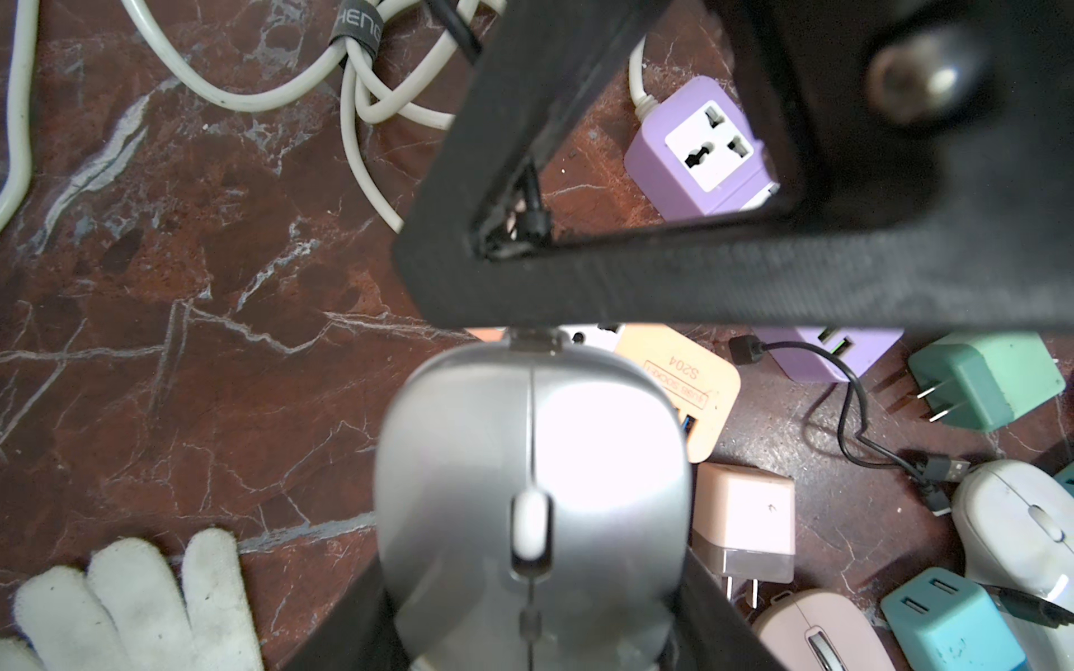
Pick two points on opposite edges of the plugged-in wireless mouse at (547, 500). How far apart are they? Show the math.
Real size ≈ 5.1 cm
Edges: (375, 502), (689, 499)
Size in the image = √((689 - 375)² + (502 - 499)²) = 314 px
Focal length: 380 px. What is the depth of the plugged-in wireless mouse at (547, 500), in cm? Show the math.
Distance from the camera = focal length × real size / size in the image = 380 × 5.1 / 314 = 6.2 cm
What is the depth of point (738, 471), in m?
0.187
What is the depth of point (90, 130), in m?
0.211
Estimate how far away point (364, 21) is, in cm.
20.4
